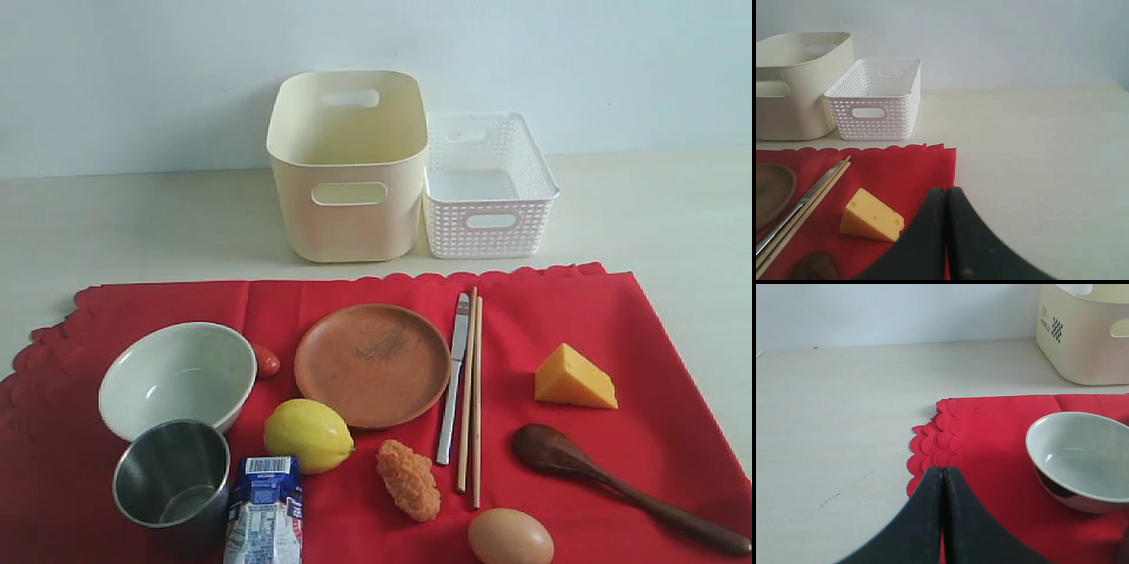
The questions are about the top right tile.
In gripper-forward terms, how far away is the cheese at (871, 215) from the tips in meters? Digits only.

0.172

Please say whether the cheese at (871, 215) lies to the right of the robot's hand.

No.

camera view, up or down, to get the fingers pointed at the cheese at (871, 215)

down

